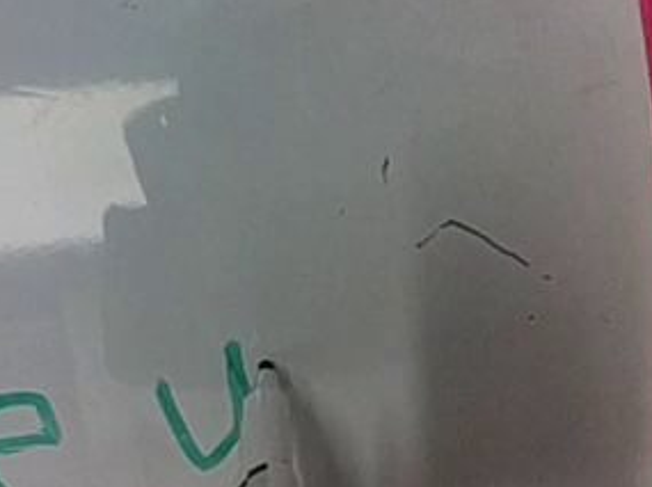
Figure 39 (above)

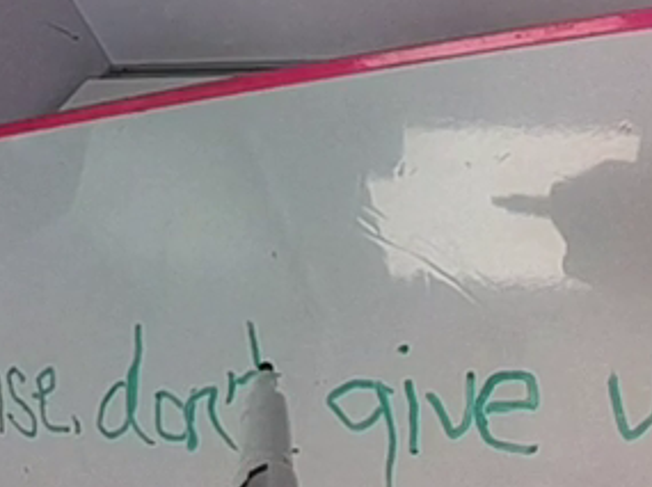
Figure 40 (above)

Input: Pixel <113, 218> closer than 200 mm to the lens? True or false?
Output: false
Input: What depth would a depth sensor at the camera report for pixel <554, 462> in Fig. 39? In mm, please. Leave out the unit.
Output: 156
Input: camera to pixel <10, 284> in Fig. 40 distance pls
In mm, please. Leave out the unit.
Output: 289
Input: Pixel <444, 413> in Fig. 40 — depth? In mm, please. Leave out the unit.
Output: 238
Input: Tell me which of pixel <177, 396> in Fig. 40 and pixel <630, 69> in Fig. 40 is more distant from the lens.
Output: pixel <177, 396> in Fig. 40
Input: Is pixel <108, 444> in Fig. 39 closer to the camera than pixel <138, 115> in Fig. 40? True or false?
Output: true
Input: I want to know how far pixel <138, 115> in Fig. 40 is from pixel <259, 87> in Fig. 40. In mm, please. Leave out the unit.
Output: 45
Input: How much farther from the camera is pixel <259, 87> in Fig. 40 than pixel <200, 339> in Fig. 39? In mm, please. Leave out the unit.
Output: 91
